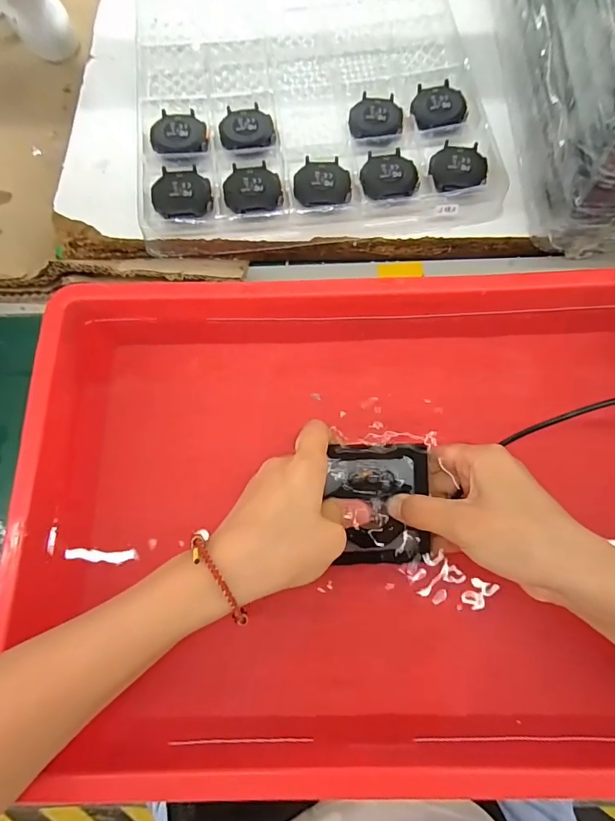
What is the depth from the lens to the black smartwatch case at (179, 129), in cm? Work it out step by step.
Edges: (149, 133), (207, 132)
Actual span across the line of sight ≈ 5.1 cm
Span in the image = sqrt((207 - 149)^2 + (133 - 132)^2) = 58 px
Focal length ≈ 440 px
Distance = focal length * actual span / span in the image = 440 * 5.1 / 58 = 38.7 cm
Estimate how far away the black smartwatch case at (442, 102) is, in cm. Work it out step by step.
Edges: (410, 106), (467, 106)
Actual span across the line of sight ≈ 5.2 cm
Span in the image = 467 - 410 = 57 px
Distance = focal length * actual span / span in the image = 440 * 5.2 / 57 = 40.1 cm
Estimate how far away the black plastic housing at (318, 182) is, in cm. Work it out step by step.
Edges: (292, 182), (351, 182)
Actual span across the line of sight ≈ 4.9 cm
Span in the image = 351 - 292 = 59 px
Distance = focal length * actual span / span in the image = 440 * 4.9 / 59 = 36.5 cm
